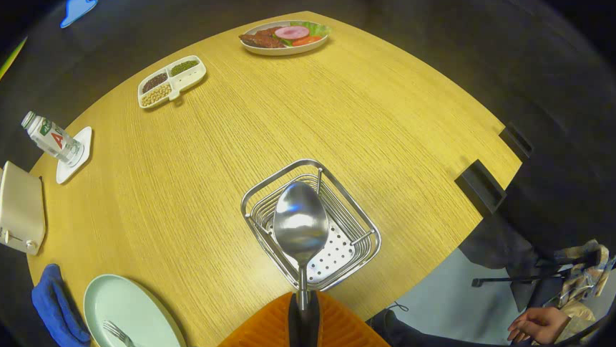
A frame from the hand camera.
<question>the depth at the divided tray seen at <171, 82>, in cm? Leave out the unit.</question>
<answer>42</answer>
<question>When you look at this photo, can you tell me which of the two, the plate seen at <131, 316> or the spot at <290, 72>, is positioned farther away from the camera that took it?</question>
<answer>spot at <290, 72></answer>
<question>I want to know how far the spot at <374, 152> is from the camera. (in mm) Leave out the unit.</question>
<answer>305</answer>
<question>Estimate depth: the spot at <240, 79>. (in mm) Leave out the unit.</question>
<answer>414</answer>
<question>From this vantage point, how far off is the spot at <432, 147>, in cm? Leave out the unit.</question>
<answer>31</answer>
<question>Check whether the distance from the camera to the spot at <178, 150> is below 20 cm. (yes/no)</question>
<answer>No</answer>
